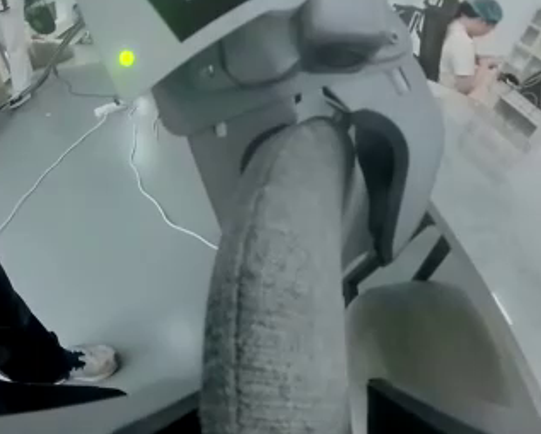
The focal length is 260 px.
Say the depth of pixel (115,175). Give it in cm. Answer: around 125 centimetres
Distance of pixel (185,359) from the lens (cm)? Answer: around 74 centimetres
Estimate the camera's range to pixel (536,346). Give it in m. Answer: around 0.12 metres
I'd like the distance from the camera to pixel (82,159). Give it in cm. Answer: around 130 centimetres
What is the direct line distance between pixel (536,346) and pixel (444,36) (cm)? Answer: around 169 centimetres
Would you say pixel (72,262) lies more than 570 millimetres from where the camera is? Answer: yes
